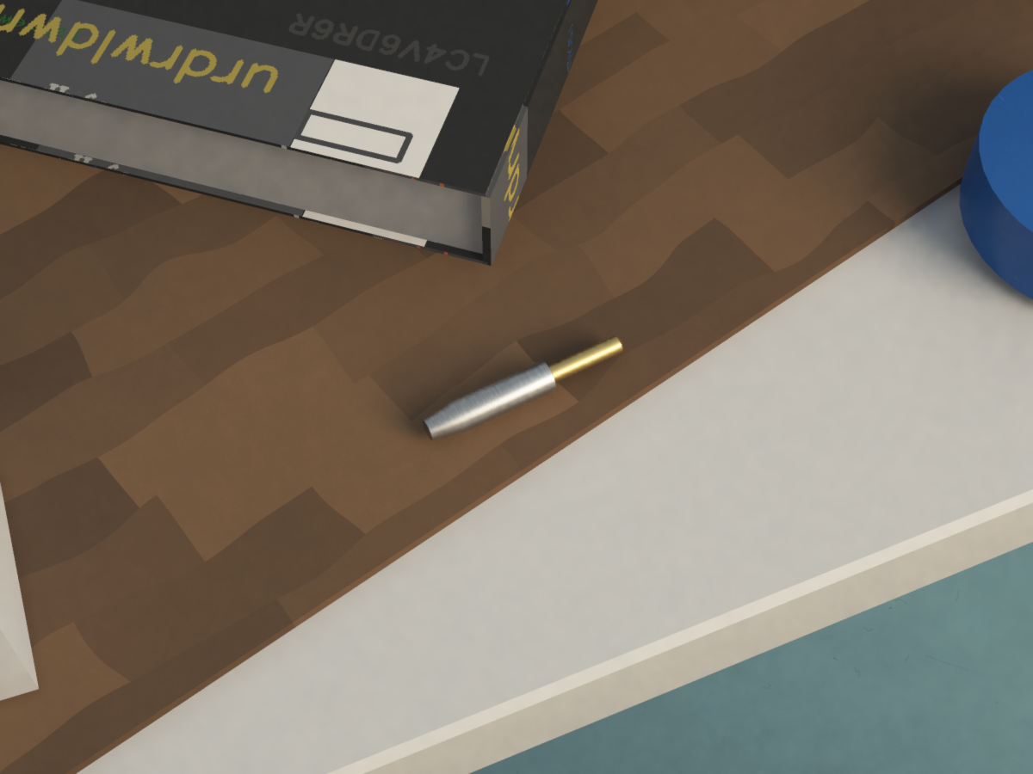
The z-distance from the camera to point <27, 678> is 30.3 cm.
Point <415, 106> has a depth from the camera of 35.8 cm.
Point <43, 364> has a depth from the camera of 35.0 cm.
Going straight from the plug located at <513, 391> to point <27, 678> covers 11.3 cm.
